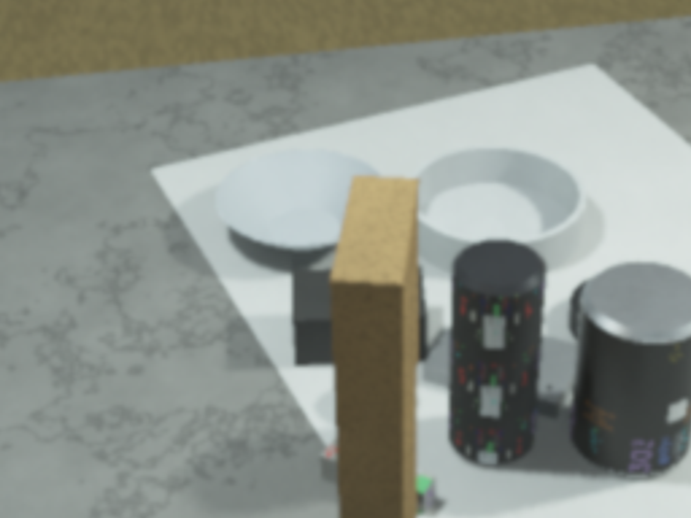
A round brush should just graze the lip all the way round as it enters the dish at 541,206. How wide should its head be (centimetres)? about 12.0 cm
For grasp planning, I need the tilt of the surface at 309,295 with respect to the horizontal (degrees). about 0 degrees
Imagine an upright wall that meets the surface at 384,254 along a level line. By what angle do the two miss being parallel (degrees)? about 90 degrees
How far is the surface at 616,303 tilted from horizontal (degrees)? about 1 degree
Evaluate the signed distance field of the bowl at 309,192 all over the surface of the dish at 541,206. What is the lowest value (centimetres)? about 1.1 cm
